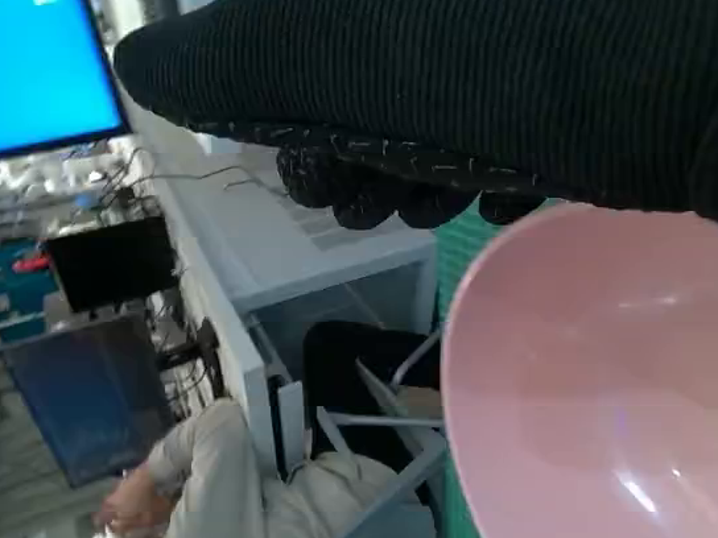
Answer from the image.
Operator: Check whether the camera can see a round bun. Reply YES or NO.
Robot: NO.
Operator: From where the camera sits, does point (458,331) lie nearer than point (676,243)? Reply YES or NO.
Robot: NO.
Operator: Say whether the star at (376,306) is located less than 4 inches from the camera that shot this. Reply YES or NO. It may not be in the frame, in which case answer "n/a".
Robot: n/a
